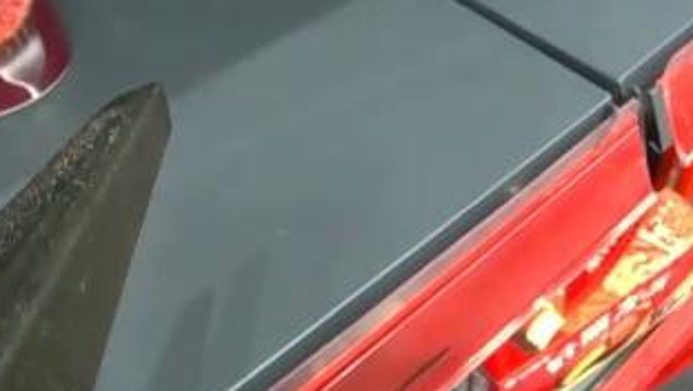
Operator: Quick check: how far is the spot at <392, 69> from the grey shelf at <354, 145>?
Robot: 1.6 in.
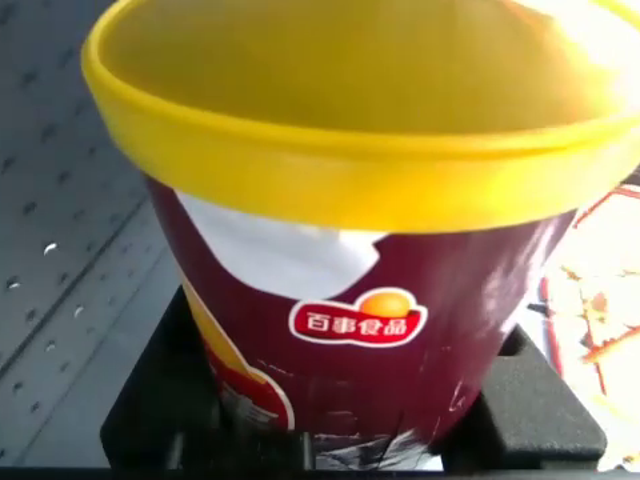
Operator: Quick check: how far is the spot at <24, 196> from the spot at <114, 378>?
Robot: 5.2 in.
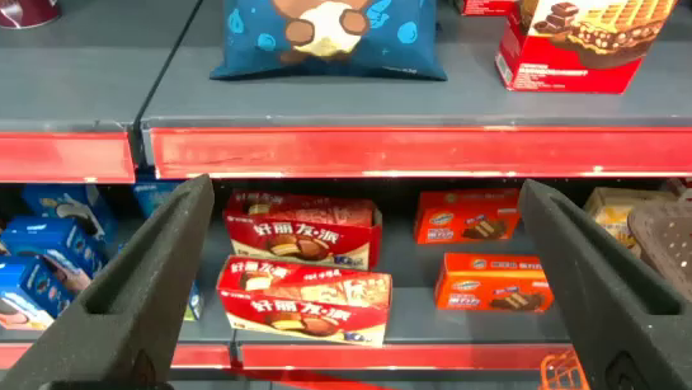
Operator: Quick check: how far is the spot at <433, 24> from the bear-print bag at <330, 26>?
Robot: 3.4 in.
